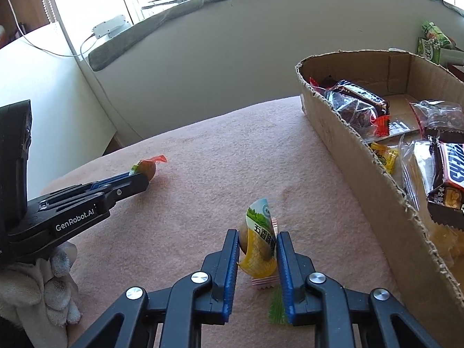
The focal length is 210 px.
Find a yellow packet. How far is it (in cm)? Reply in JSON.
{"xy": [259, 245], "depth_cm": 10.2}
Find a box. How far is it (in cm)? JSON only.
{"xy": [386, 203], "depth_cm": 9.0}
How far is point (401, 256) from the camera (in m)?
0.086
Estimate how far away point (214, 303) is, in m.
0.068
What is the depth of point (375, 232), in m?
0.124
